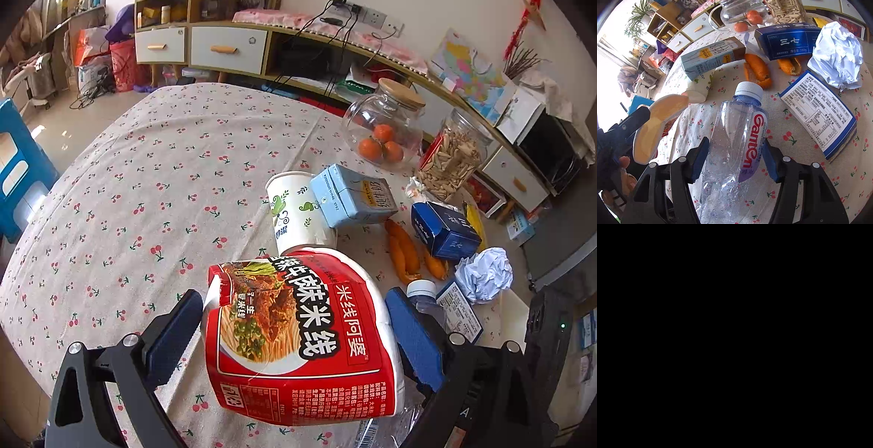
Find the depth of the surface at (791, 80). A rough figure will do. Tell me briefly. Close to 14 centimetres.
Check whether the distance from the camera to the flat labelled box at (819, 113) exceeds 5 centimetres. True or false? true
Quick one: the surface at (657, 120) or the surface at (779, 177), which is farther out from the camera? Tell me briefly. The surface at (657, 120).
